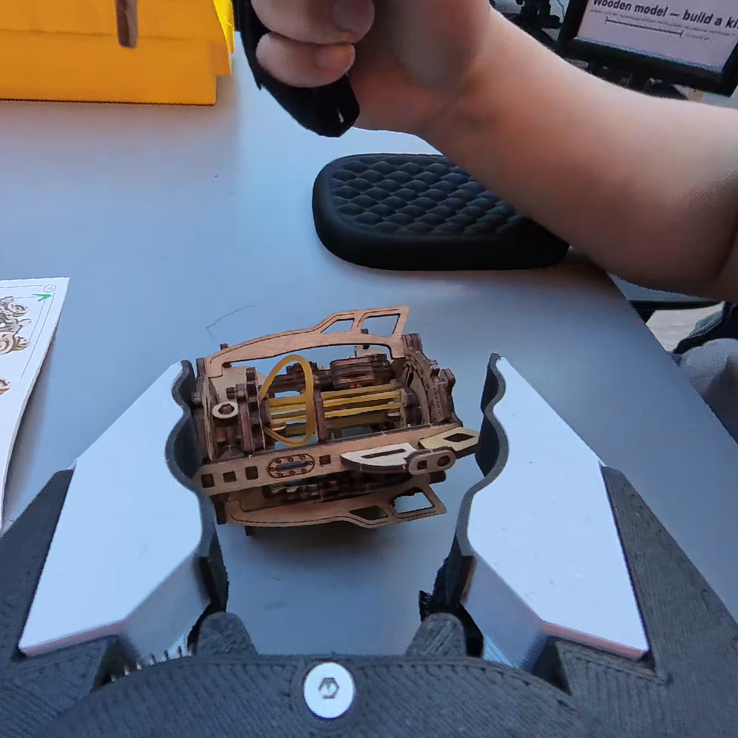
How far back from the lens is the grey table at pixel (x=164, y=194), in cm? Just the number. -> 31.3
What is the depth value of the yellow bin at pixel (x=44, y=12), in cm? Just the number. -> 33.4
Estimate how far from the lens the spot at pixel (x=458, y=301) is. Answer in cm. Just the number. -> 27.5
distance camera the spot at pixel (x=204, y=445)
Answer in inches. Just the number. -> 4.6
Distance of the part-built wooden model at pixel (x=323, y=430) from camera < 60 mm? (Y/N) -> N
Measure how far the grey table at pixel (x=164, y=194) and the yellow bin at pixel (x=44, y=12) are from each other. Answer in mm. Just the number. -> 182
